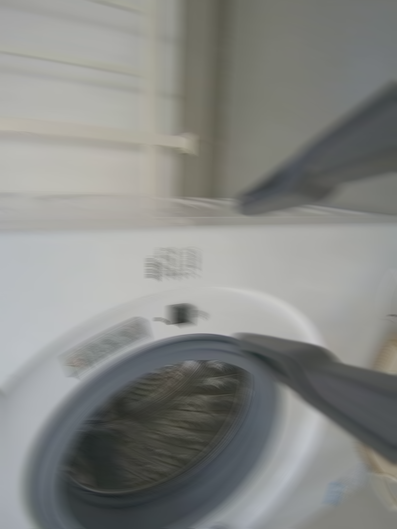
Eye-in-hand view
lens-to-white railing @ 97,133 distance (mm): 957
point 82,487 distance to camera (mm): 391
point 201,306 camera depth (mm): 322
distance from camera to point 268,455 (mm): 455
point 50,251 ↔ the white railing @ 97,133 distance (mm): 855
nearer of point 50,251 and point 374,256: point 50,251
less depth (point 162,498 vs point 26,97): point 162,498
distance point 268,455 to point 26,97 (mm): 1082
